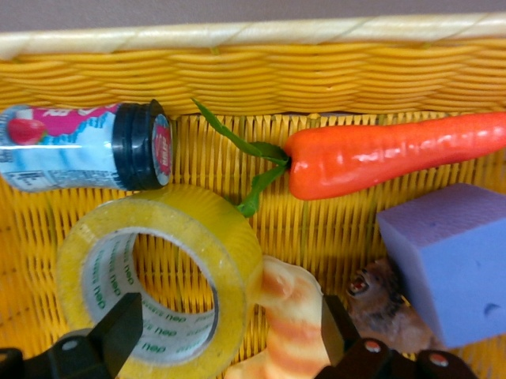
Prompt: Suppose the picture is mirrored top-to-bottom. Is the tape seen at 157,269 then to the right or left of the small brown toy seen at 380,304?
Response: Left

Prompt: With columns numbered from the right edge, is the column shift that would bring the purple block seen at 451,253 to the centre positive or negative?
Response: Positive

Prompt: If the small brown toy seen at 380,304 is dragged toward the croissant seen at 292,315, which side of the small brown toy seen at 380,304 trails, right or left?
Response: Right

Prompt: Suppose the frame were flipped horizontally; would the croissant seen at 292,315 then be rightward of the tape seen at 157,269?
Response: No

